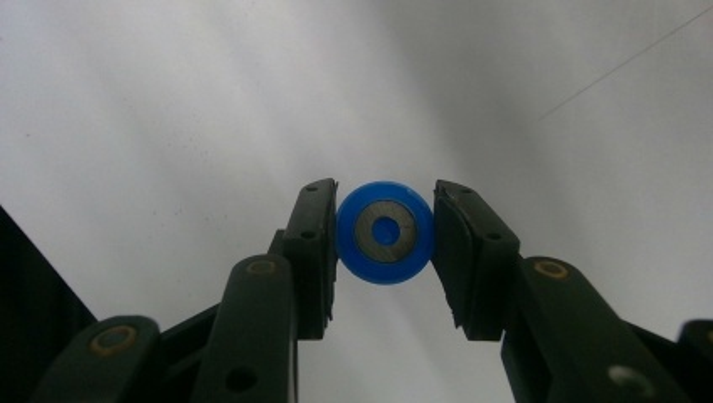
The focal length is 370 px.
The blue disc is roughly 2.3 cm across.
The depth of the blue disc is 8.9 cm.
